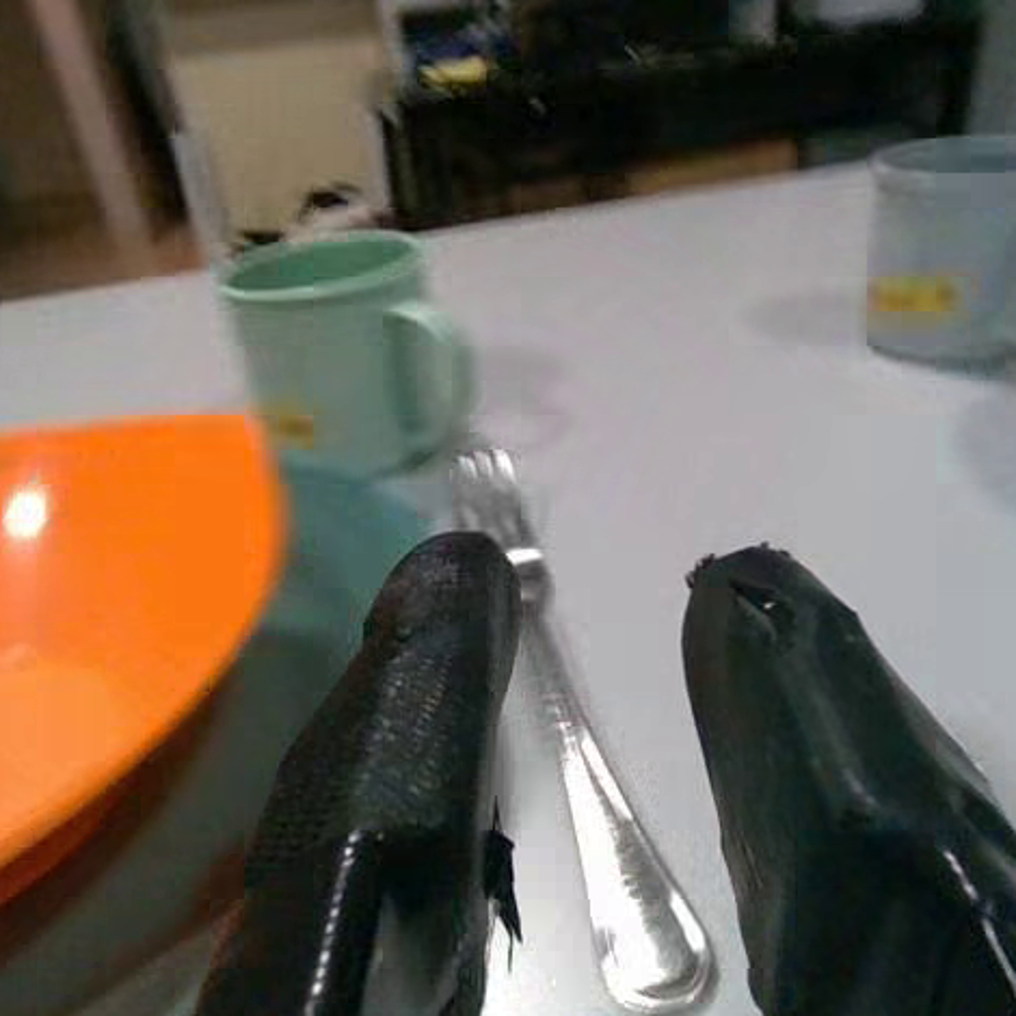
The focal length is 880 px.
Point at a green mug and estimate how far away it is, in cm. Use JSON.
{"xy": [336, 349], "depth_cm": 31.7}
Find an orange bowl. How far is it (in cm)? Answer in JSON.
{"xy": [27, 627], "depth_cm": 23.9}
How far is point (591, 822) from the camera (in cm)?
19.0
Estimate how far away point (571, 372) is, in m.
0.410
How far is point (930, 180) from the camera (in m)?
0.339
